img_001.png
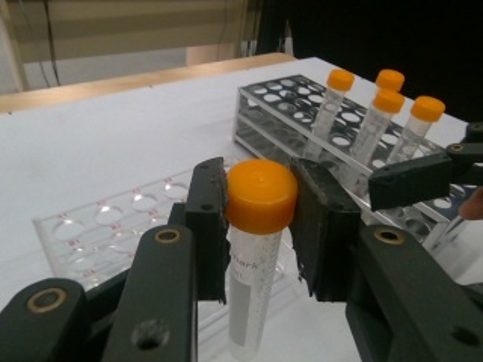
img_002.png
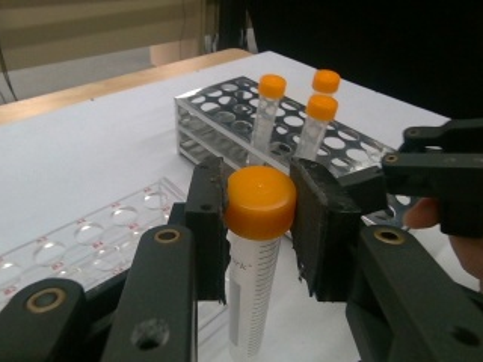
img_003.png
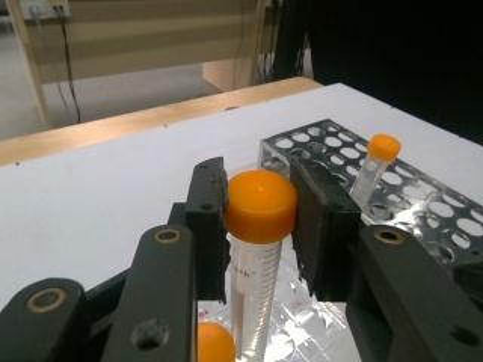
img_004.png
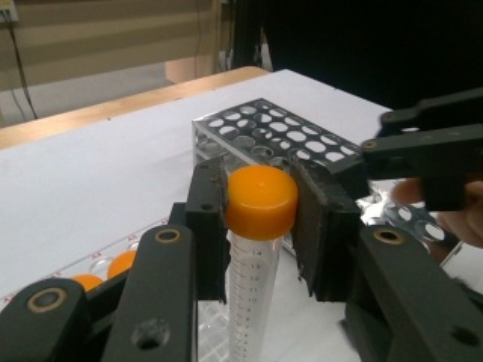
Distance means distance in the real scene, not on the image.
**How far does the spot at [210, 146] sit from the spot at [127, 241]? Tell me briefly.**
roughly 0.126m

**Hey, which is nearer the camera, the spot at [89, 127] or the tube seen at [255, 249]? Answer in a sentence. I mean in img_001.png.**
It looks like the tube seen at [255, 249] is nearer.

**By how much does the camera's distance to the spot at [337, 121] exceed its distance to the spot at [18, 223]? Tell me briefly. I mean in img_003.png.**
0.242m more distance.

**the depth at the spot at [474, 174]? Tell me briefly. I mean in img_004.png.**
Close to 0.165m.

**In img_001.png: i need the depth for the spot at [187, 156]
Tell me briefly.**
Maybe 0.380m.

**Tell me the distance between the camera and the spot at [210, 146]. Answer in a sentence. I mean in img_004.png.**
It's about 0.343m away.

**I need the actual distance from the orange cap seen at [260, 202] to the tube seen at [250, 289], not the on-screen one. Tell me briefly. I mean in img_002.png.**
Close to 0.036m.

